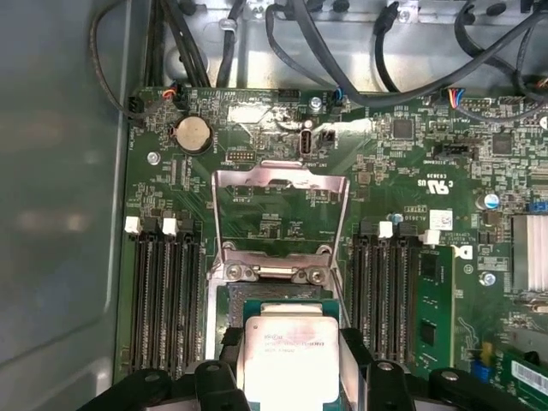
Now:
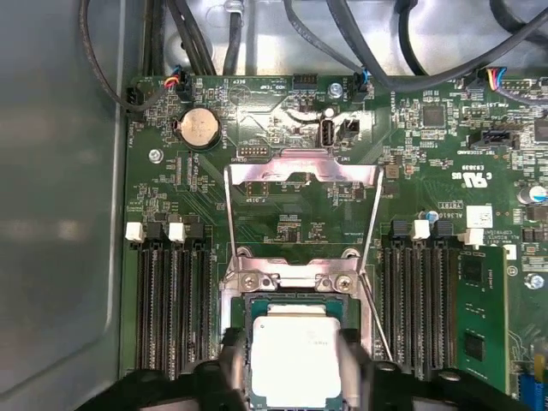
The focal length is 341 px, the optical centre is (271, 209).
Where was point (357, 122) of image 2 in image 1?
[333, 133]
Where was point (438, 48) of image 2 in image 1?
[411, 67]
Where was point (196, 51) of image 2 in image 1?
[193, 64]
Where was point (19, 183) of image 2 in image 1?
[36, 180]
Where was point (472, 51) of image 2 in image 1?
[441, 70]
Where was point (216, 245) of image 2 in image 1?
[205, 239]
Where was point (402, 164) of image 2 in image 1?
[373, 171]
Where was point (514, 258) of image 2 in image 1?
[470, 257]
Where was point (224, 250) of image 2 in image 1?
[212, 244]
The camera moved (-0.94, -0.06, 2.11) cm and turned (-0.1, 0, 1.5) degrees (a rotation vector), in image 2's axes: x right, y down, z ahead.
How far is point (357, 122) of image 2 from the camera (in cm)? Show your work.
Match in image 1: (333, 133)
Lens distortion: small
Corrected for the turn = (333, 133) rotated by (0.1, 0, -1.5) degrees = (331, 131)
Shift in x = 331 − 357 = -26 px
Pixels from centre = 331 − 271 = 60 px
Depth = (focal length × move right − pixels from centre × move ahead) ÷ shift = (341 × (-0.94) − 60 × 2.11) ÷ (-26) = (-320.54 − 126.6) ÷ (-26) = -447.14 ÷ (-26) = 17.2 cm
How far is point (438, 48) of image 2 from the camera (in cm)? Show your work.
Match in image 1: (411, 67)
Lens distortion: small
Corrected for the turn = (411, 67) rotated by (0.1, 0, -1.5) degrees = (407, 63)
Shift in x = 407 − 438 = -31 px
Pixels from centre = 407 − 271 = 136 px
Depth = (focal length × move right − pixels from centre × move ahead) ÷ shift = (341 × (-0.94) − 136 × 2.11) ÷ (-31) = (-320.54 − 286.96) ÷ (-31) = -607.5 ÷ (-31) = 19.6 cm
